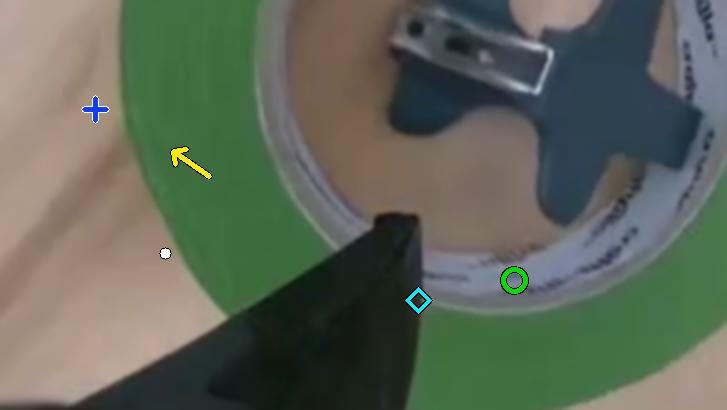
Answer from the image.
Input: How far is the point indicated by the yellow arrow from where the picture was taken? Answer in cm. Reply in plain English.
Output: It's roughly 12.2cm from the lens.
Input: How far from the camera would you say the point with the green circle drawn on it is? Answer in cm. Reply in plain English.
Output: About 13.9cm.
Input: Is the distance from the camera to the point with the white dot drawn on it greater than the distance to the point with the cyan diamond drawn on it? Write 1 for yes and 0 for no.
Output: 1
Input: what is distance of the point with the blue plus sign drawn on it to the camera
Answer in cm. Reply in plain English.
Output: The point with the blue plus sign drawn on it sits about 14.6cm away.
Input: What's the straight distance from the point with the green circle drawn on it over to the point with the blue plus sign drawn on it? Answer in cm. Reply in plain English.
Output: roughly 7.8cm
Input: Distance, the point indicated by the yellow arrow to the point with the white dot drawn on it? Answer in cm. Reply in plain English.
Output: approx 3.5cm
